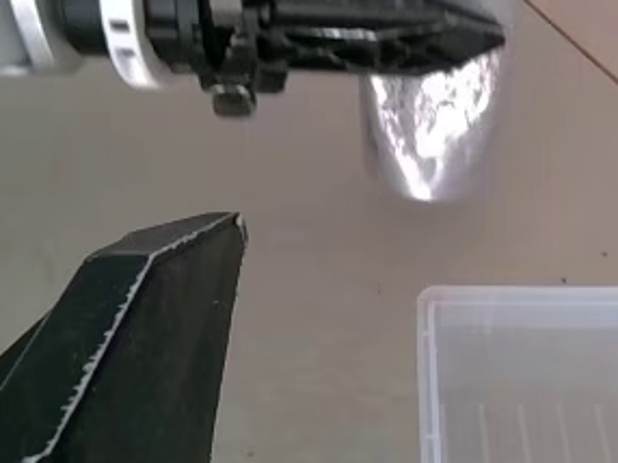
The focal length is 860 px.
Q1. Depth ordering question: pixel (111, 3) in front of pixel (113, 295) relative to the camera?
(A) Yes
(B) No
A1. B

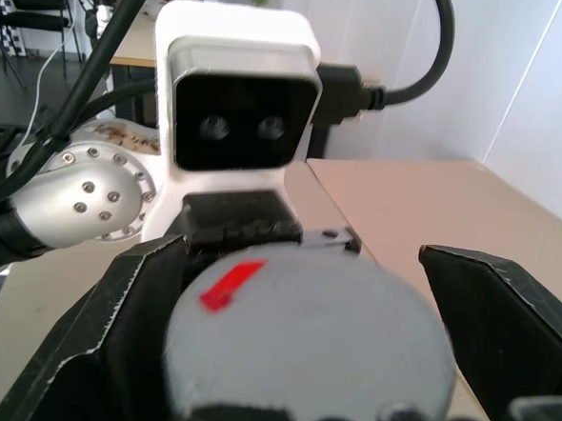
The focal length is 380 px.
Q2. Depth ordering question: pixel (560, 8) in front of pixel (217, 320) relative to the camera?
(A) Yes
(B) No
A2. B

